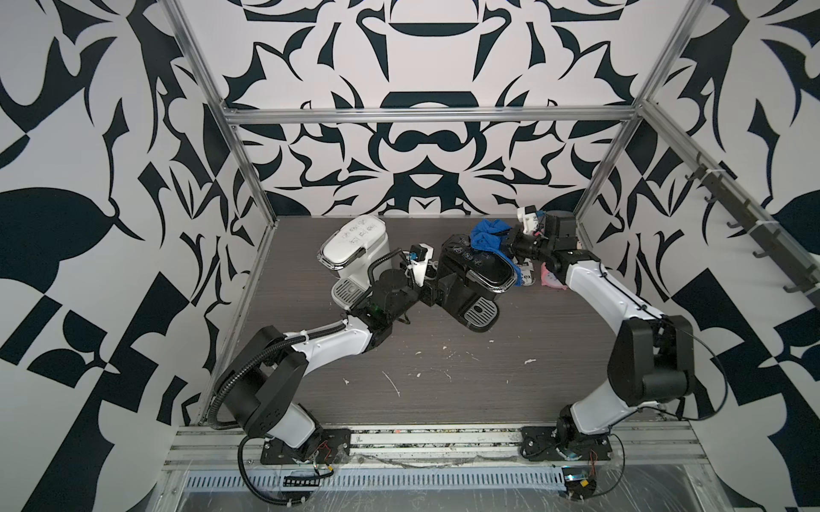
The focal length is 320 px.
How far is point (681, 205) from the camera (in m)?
0.803
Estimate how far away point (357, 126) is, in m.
0.975
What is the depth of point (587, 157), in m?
1.072
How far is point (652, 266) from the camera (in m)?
0.895
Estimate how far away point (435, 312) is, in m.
0.972
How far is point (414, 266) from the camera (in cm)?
70.8
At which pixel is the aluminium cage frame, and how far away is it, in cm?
(636, 113), 92.0 cm
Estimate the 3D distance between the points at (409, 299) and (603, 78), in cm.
79.6
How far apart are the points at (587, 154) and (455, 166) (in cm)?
43.2
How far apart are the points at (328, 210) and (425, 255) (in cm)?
65.7
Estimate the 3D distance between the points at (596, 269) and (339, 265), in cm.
56.7
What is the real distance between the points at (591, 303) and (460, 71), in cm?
66.5
